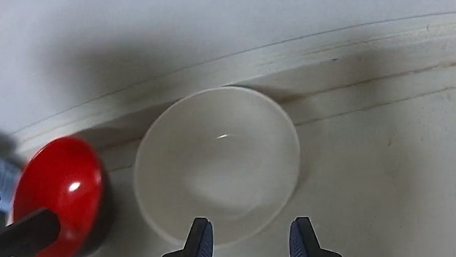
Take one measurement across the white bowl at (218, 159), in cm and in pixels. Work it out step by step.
Actual span ≈ 12.7 cm
Edges: (215, 87), (217, 244)
Span in pixels = √((217 - 215)² + (244 - 87)²) = 157 px
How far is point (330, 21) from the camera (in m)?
0.234
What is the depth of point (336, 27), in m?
0.241
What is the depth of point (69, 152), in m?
0.257
